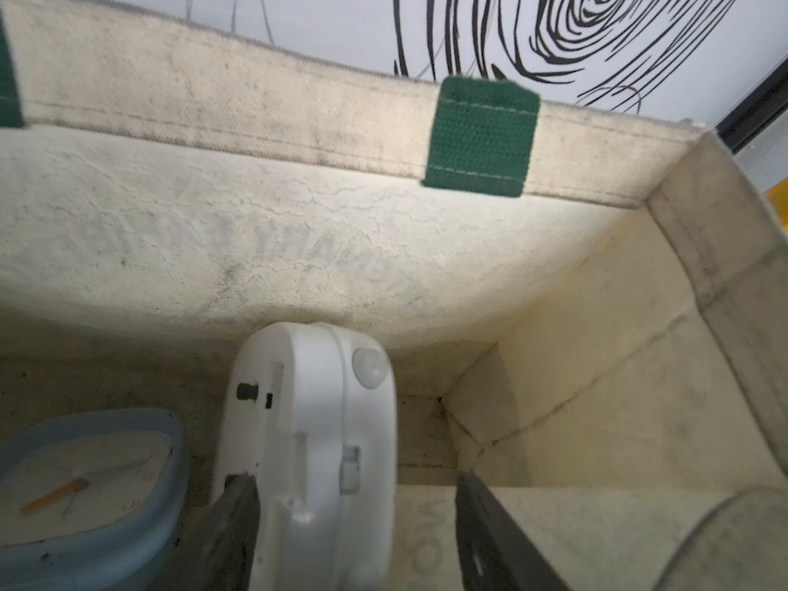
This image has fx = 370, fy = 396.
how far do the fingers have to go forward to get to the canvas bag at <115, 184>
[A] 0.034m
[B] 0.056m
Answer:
[B] 0.056m
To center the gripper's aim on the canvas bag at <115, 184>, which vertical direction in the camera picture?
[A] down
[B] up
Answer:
[B] up
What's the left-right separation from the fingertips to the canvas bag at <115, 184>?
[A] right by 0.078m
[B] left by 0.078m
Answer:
[B] left by 0.078m
